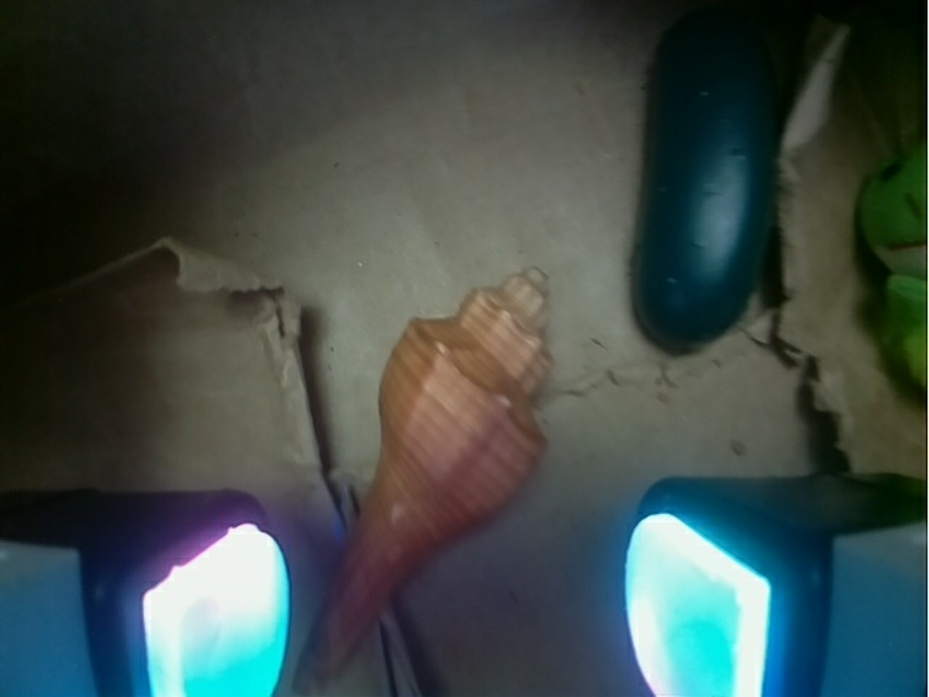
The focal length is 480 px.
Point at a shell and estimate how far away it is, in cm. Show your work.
Position in the image: (462, 439)
Edges: (379, 460), (514, 493)
Size in pixels = sqrt((514 - 379)**2 + (493 - 460)**2) = 139 px
True size ~ 2.6 cm
Distance = focal length * true size / size in pixels = 480 * 2.6 / 139 = 9.0 cm
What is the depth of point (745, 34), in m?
0.093
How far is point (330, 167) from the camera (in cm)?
10.4
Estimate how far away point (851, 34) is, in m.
0.102
